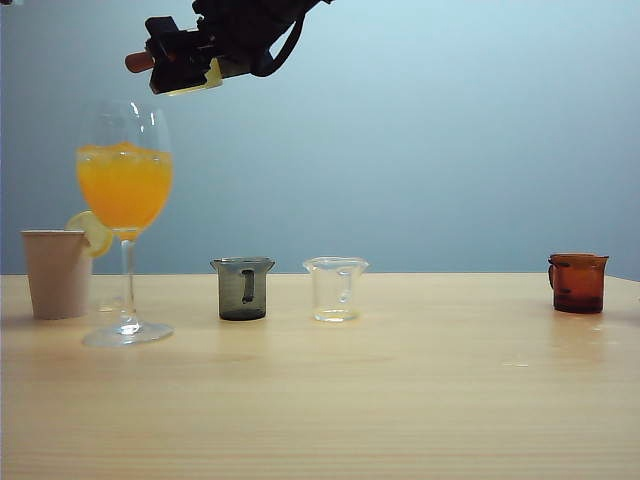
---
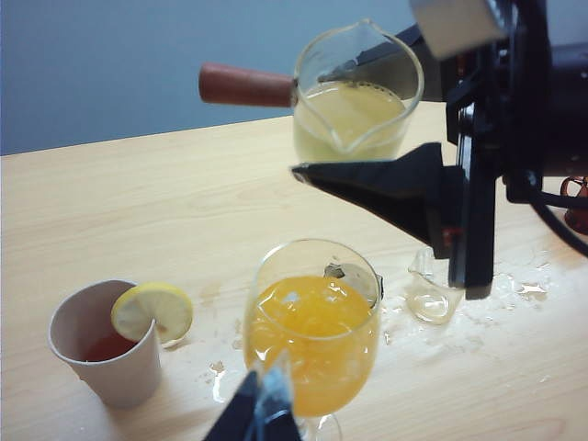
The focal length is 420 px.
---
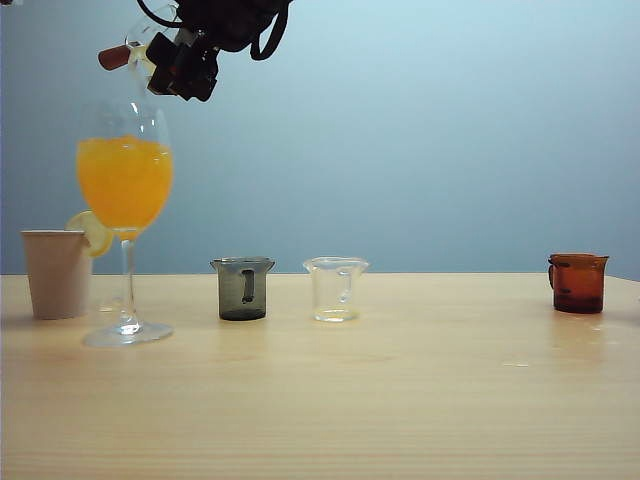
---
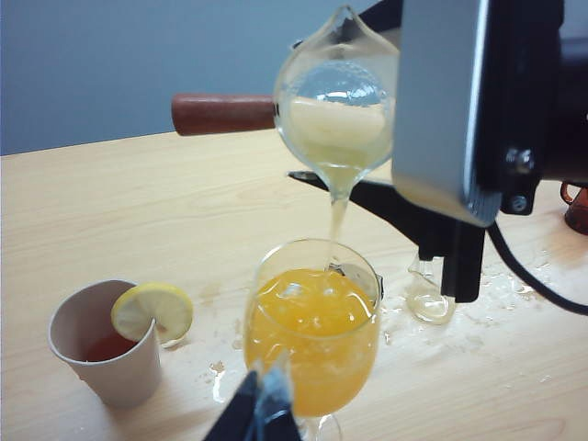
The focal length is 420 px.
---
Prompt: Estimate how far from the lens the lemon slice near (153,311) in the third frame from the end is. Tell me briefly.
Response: Looks like 31.3 centimeters.

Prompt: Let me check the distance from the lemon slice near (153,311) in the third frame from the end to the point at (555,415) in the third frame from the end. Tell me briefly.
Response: I'd say 35.5 centimeters.

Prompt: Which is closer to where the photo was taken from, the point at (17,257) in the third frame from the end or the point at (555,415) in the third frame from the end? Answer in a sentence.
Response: The point at (555,415) in the third frame from the end is closest.

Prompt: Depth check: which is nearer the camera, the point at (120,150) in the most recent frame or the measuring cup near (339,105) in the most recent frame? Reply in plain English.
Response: The measuring cup near (339,105) in the most recent frame, I think.

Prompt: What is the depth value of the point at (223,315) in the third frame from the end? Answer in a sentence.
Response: The camera is 42.7 centimeters from the point at (223,315) in the third frame from the end.

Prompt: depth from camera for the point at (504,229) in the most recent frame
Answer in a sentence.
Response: The point at (504,229) in the most recent frame sits about 54.7 centimeters away.

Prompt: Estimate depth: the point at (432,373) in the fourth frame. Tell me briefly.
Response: 39.2 centimeters.

